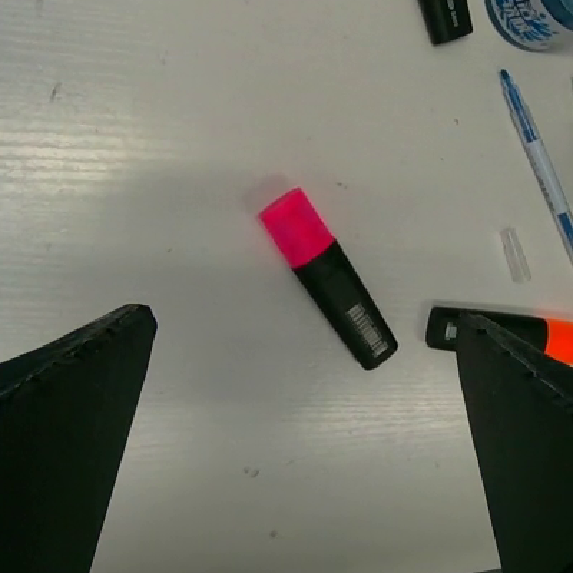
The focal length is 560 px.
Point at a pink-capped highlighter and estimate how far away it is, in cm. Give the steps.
Location: (315, 257)
Opposite edges: (277, 199), (384, 360)
Apparent size = √((384 - 277)² + (360 - 199)²) = 193 px
True size ≈ 10.5 cm
Distance = focal length · true size / apparent size = 560 · 10.5 / 193 = 30.5 cm
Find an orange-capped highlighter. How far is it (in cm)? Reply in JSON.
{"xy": [563, 340], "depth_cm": 33.8}
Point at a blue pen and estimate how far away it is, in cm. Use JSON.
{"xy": [535, 149], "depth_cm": 32.8}
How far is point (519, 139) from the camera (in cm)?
33.0
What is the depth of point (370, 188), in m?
0.303
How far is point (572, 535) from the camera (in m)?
0.079
